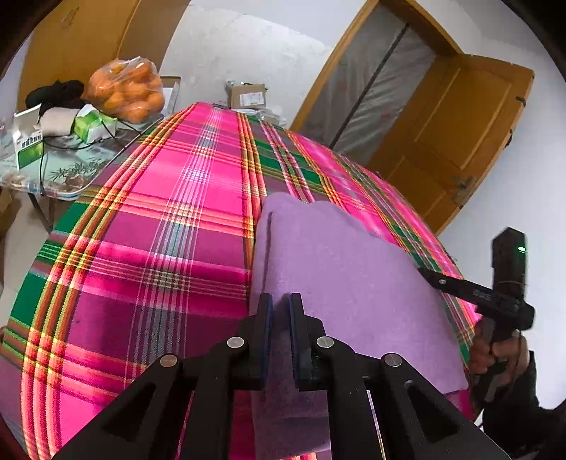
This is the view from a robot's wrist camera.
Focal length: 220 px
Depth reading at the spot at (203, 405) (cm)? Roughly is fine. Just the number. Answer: 5
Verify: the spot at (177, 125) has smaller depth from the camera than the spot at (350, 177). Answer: Yes.
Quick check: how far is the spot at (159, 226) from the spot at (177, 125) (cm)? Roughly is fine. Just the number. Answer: 25
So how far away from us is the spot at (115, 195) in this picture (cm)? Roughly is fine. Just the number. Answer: 15
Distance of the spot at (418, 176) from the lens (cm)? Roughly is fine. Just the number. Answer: 118
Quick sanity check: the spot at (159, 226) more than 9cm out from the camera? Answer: Yes.
